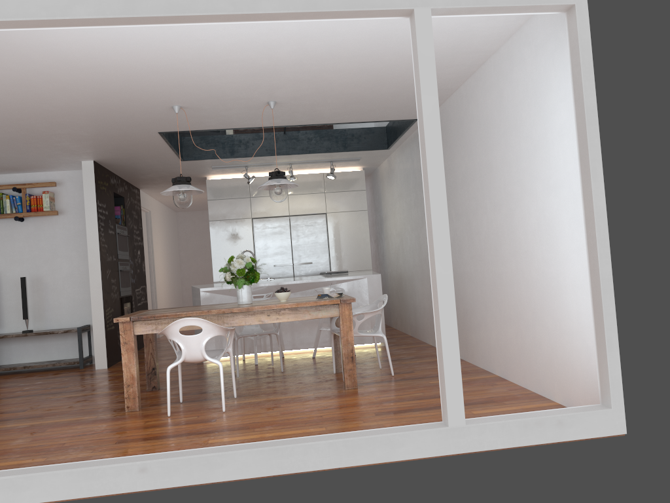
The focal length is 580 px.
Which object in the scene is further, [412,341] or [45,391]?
[412,341]

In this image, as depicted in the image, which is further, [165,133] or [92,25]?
[165,133]

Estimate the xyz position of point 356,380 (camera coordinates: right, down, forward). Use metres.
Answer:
(0.17, 1.04, 4.71)

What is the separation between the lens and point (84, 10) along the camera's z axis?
2833 mm

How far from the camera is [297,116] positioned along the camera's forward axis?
575 centimetres

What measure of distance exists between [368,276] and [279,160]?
2165 mm

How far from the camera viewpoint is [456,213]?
552cm

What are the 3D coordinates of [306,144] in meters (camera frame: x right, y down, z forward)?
(-0.37, -1.40, 7.60)

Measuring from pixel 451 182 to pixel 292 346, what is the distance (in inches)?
108

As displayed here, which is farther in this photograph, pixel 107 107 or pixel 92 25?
pixel 107 107

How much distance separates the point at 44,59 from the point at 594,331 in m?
3.76

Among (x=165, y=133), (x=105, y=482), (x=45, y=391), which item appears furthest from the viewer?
(x=165, y=133)

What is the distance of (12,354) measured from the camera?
289 inches

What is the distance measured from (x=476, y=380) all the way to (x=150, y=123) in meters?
3.79

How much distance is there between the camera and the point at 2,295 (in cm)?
736

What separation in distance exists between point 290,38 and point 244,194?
16.6 ft

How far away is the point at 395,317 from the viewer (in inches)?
341

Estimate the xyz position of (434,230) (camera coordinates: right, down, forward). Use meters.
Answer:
(0.50, -0.11, 2.88)

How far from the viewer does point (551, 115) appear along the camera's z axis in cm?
358

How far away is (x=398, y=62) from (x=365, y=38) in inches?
23.4

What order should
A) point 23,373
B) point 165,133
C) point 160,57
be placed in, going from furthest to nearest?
point 23,373 > point 165,133 > point 160,57

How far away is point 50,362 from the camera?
721 centimetres

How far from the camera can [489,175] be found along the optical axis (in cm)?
465
